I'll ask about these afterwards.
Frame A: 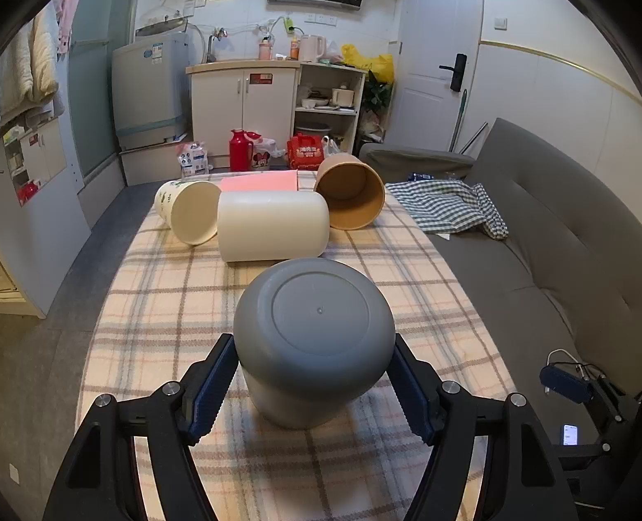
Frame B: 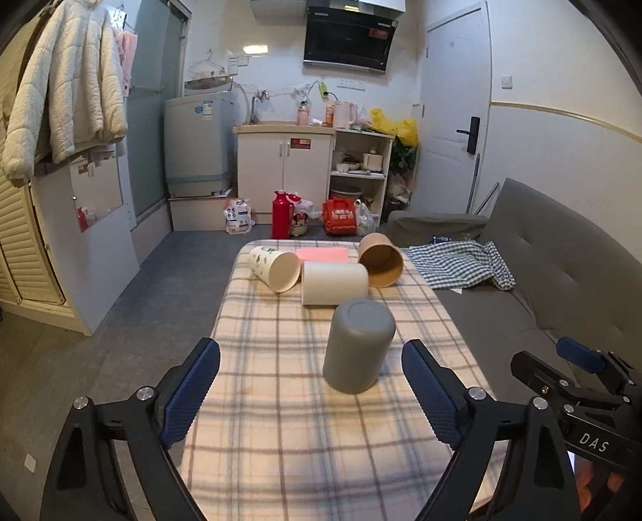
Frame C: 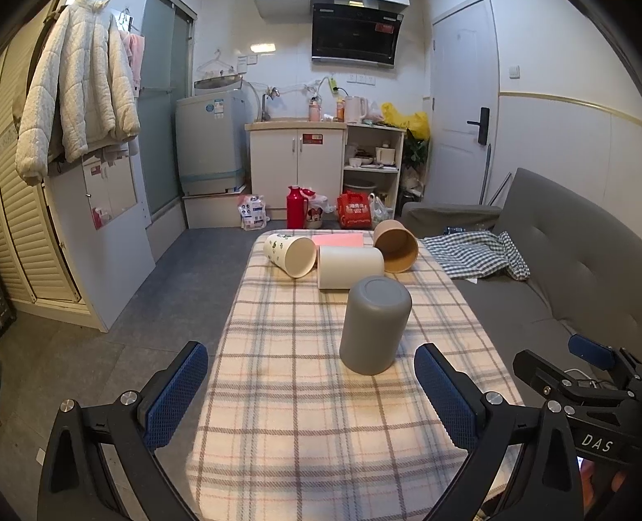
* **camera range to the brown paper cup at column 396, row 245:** 52.7 centimeters
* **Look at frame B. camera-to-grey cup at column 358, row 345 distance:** 23.5 centimeters
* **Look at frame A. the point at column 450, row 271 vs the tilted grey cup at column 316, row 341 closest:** the tilted grey cup at column 316, row 341
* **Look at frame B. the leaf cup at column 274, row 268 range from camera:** 40.7 centimeters
